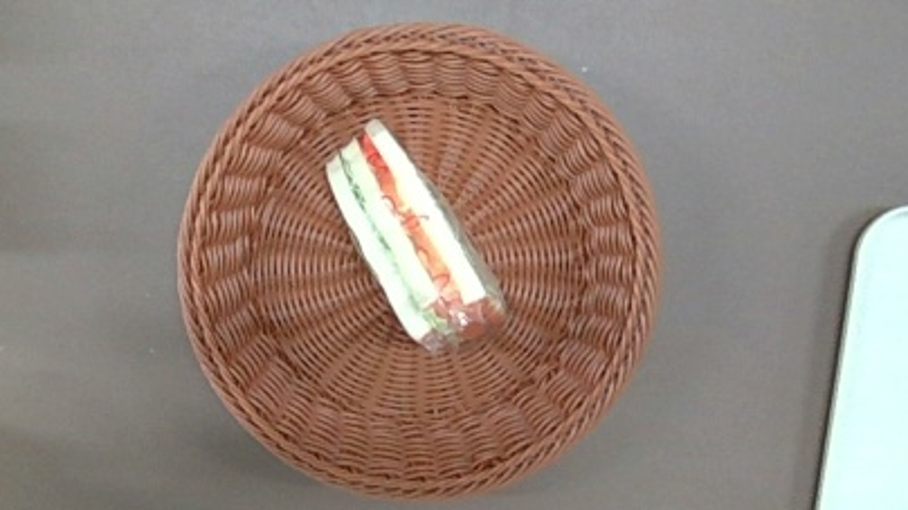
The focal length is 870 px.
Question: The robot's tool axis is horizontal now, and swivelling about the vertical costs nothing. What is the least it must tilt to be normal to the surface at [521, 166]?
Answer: approx. 86°

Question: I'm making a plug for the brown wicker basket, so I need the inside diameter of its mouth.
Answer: approx. 27.4 centimetres

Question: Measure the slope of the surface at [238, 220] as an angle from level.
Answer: approx. 55°

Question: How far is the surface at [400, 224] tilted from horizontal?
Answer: approx. 42°

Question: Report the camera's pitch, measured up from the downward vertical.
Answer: approx. 8°

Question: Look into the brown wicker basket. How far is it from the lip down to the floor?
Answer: approx. 4.6 centimetres

